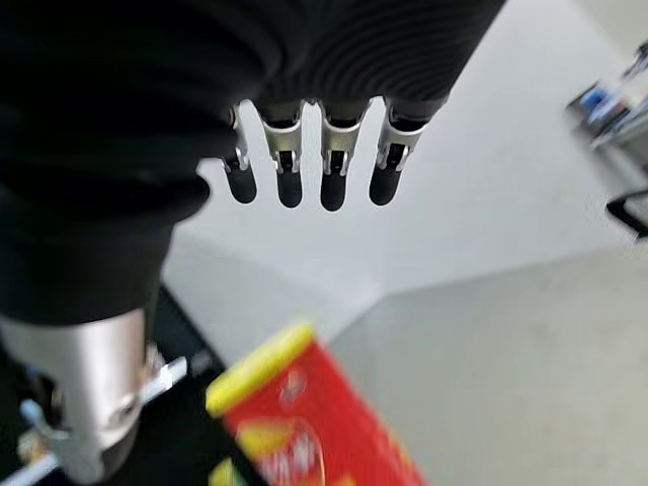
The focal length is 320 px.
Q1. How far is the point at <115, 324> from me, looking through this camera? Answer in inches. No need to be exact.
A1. 3 inches

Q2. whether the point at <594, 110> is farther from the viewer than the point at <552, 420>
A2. yes

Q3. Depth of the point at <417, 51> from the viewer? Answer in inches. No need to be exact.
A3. 3 inches

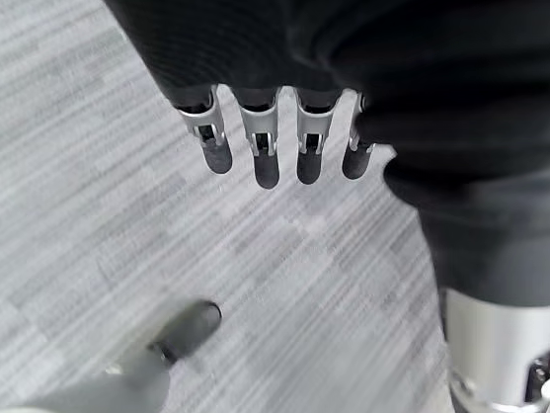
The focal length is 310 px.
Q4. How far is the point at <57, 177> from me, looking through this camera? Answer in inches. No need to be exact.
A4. 21 inches

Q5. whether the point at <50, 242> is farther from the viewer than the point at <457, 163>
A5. yes

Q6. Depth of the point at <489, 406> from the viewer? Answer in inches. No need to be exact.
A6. 3 inches

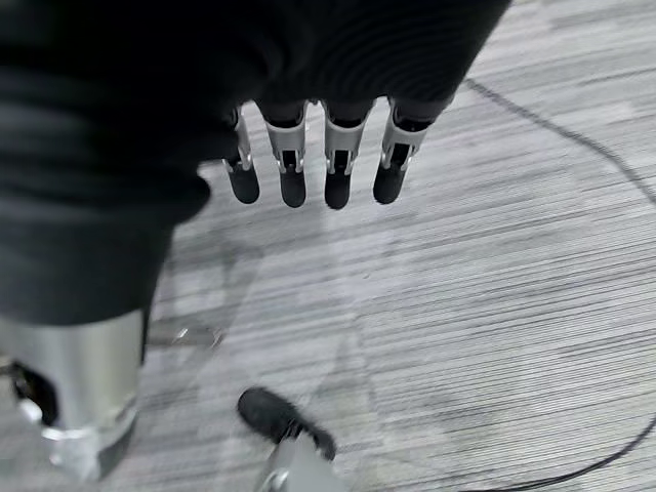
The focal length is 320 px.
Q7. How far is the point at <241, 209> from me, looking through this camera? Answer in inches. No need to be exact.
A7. 25 inches

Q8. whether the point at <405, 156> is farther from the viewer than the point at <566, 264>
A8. no

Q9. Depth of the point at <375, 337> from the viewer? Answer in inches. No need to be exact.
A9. 22 inches

